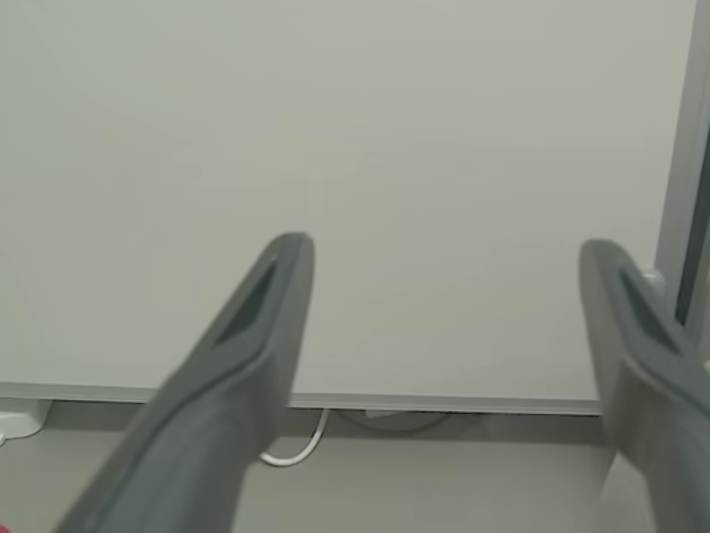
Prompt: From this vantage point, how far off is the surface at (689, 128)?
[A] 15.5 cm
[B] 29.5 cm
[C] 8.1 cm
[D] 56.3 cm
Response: [D]

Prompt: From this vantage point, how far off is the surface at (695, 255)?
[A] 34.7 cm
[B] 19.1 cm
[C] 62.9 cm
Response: [C]

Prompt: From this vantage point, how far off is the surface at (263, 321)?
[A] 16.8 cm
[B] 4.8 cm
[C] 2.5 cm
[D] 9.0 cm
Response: [D]

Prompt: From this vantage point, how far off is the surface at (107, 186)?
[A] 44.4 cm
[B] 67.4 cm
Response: [B]

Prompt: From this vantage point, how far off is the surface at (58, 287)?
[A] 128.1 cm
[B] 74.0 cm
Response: [B]

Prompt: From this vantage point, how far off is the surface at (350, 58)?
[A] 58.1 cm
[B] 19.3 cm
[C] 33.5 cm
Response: [A]

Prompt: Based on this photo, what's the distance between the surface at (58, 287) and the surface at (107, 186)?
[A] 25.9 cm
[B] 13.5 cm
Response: [B]

